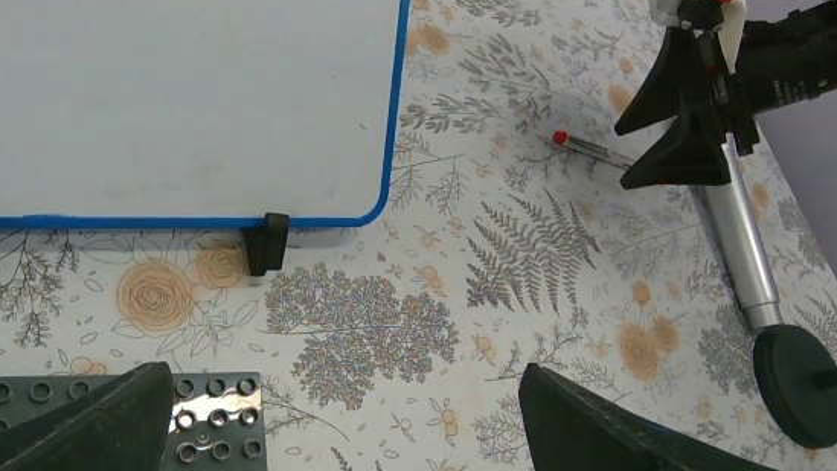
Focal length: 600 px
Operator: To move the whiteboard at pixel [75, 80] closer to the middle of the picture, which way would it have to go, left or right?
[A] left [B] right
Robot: B
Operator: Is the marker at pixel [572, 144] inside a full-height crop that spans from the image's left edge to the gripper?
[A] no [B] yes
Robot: A
